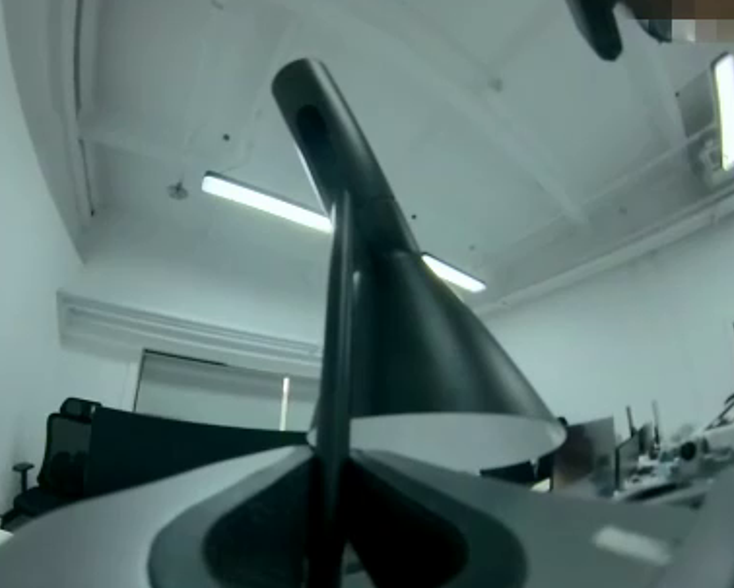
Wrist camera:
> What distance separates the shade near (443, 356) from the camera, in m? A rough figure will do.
0.12 m
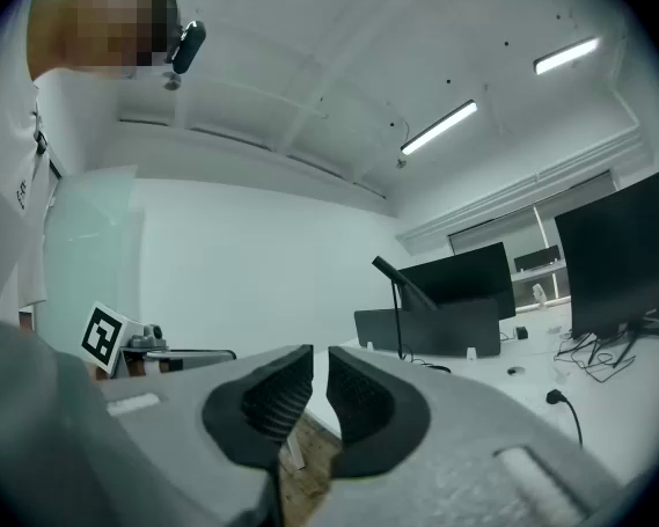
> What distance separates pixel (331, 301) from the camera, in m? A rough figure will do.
2.13 m
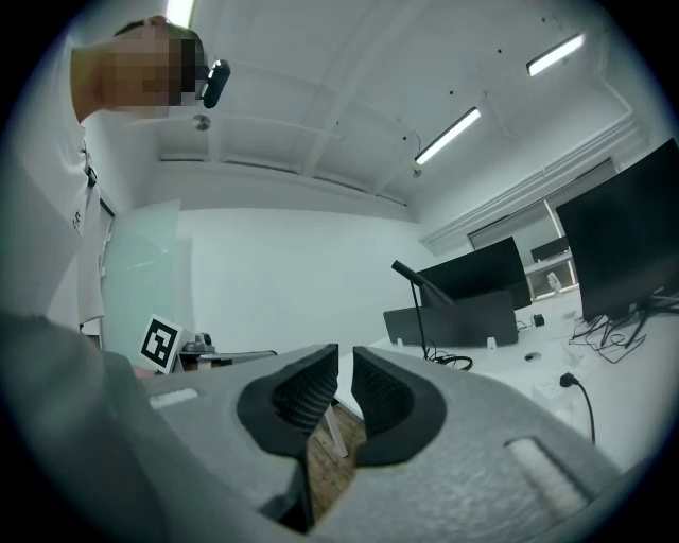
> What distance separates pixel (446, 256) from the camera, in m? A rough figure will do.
3.55 m
